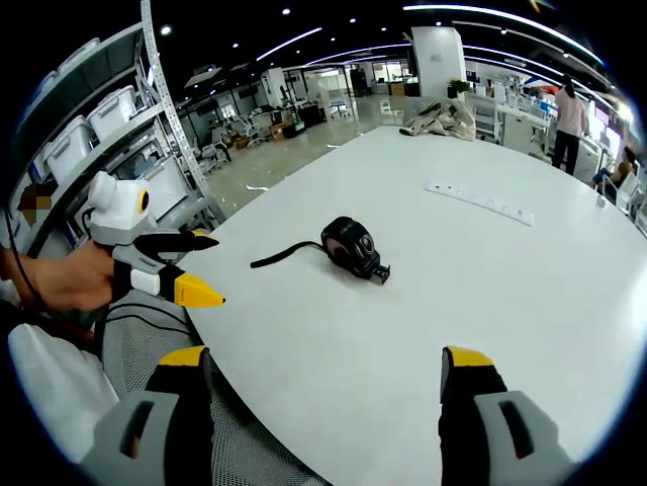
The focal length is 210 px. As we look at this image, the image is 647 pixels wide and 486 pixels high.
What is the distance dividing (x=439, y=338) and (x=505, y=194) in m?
0.448

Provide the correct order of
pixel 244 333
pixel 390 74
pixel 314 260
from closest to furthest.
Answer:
pixel 244 333, pixel 314 260, pixel 390 74

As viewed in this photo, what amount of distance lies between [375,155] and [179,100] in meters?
6.176

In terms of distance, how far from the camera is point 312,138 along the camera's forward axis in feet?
12.248

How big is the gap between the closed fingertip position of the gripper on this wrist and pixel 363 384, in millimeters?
145

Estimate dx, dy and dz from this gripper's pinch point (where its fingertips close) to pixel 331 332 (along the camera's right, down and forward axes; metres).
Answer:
(0.001, 0.053, 0.158)

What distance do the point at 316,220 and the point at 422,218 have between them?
0.753 feet

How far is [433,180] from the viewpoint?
1.651 feet

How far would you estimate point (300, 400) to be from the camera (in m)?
0.220

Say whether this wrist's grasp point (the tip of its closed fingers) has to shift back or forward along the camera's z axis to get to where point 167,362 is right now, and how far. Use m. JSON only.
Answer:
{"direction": "back", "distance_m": 0.054}

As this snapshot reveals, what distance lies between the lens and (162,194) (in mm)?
869

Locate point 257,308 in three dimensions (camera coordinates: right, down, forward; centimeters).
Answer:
(-11.9, 9.9, 34.0)

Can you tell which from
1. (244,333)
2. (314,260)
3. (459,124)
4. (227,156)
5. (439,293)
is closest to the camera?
(439,293)

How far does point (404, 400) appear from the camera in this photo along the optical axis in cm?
19.4

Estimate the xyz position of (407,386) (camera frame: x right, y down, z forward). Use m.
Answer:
(0.096, 0.163, 0.206)

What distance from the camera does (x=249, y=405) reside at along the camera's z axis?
0.726ft

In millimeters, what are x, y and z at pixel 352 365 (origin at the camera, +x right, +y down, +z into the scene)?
(32, 146, 244)

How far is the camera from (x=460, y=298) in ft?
0.880

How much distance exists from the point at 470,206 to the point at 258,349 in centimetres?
51.1

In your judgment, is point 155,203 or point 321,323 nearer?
point 321,323

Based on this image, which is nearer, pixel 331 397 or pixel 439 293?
pixel 331 397

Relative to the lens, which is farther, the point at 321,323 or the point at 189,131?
the point at 189,131

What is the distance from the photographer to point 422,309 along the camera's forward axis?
0.275 m

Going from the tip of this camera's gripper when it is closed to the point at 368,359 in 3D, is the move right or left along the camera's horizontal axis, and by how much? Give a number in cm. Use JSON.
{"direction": "right", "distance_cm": 4.8}

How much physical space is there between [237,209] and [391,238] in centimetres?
230.3

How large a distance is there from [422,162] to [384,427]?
0.677 m

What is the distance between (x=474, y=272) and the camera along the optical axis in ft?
0.948
